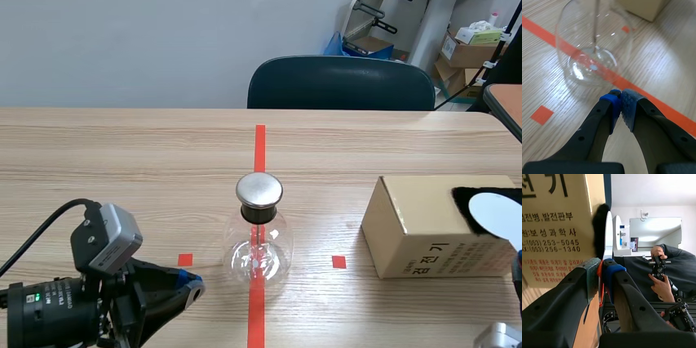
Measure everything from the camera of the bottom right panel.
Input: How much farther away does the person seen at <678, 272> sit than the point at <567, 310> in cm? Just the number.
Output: 83.6
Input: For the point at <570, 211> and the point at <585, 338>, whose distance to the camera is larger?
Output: point at <585, 338>
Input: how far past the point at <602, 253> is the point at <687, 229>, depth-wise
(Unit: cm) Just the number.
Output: 214.2
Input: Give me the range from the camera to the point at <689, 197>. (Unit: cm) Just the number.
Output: 207.6
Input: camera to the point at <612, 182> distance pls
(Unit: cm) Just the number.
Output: 181.4
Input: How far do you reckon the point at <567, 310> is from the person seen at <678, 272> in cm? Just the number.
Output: 96.4
